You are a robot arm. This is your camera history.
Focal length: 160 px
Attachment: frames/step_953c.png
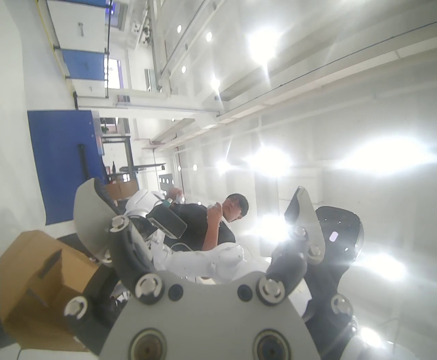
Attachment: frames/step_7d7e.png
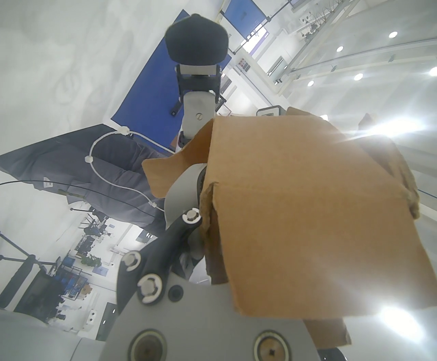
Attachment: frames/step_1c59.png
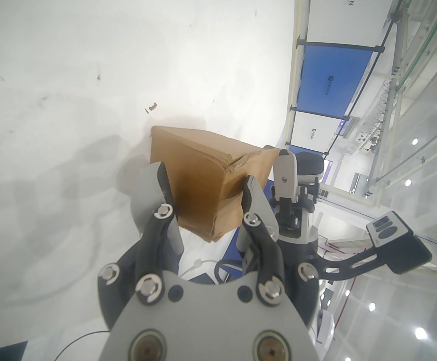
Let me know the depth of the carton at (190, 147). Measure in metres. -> 0.11 m.
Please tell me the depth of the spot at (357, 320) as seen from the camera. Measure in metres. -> 4.86 m.
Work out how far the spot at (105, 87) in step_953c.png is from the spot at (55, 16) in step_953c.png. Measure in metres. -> 2.79 m.
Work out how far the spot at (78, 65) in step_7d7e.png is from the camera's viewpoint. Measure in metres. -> 0.21 m.
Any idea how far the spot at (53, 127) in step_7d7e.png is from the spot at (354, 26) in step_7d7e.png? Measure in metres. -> 7.49 m.
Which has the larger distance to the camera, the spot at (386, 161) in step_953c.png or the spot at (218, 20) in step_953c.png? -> The spot at (218, 20) in step_953c.png.
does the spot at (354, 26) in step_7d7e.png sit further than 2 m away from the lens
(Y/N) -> Y.
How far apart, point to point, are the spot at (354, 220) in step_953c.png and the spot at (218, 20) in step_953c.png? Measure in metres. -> 6.62 m.
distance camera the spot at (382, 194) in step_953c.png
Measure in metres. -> 3.17 m.
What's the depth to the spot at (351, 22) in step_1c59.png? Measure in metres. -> 1.88 m.
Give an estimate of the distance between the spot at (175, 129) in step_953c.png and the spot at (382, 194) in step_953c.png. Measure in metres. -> 7.96 m.
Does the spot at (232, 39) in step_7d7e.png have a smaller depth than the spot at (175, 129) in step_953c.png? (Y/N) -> Y.
